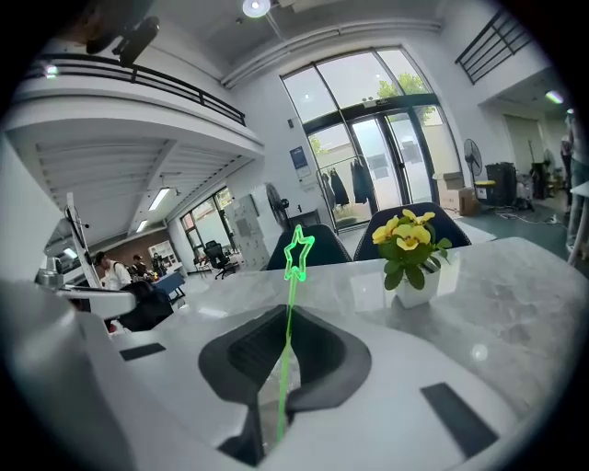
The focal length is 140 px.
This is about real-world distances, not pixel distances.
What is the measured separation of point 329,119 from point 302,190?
1.83m

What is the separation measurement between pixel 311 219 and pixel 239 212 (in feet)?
5.58

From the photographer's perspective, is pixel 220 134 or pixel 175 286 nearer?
pixel 220 134

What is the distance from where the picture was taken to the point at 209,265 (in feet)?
14.09

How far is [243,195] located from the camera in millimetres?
3494

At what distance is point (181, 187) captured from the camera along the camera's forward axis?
3162mm

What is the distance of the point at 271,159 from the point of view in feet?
9.78

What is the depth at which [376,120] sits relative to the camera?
2.29m

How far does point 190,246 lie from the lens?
195.05 inches

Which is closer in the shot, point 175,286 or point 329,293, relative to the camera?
point 329,293

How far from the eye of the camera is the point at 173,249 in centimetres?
493.7

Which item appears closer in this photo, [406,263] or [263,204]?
[406,263]

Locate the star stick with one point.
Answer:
[297, 254]

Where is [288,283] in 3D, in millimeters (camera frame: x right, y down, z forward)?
(-11, 143, 426)

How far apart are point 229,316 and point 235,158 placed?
149.10 inches

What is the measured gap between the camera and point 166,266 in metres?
4.46

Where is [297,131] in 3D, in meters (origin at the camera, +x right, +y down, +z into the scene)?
(0.130, -2.374, 2.623)

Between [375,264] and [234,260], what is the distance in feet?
14.03
